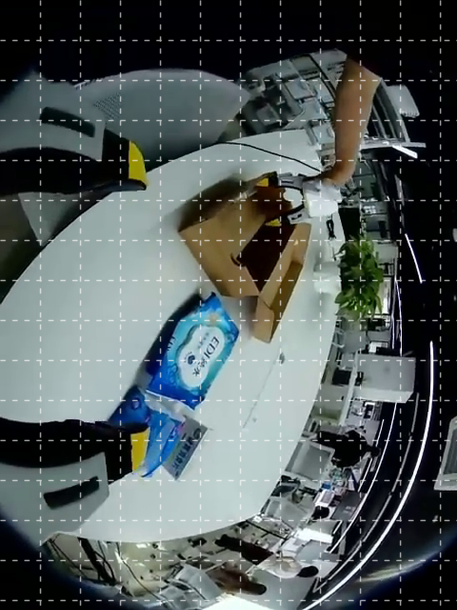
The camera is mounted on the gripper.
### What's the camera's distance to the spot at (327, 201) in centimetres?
Roughly 30.8 centimeters

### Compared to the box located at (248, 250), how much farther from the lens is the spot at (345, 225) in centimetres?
Roughly 205.6 centimeters

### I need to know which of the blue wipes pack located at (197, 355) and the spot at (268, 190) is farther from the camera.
The spot at (268, 190)

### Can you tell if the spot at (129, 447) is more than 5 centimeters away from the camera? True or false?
True

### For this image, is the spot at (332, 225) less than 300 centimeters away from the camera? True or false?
True

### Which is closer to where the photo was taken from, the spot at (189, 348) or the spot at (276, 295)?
The spot at (189, 348)

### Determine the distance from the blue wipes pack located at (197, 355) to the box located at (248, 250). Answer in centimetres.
Roughly 27.8 centimeters

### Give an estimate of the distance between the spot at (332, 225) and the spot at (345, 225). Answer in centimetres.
Roughly 189.0 centimeters

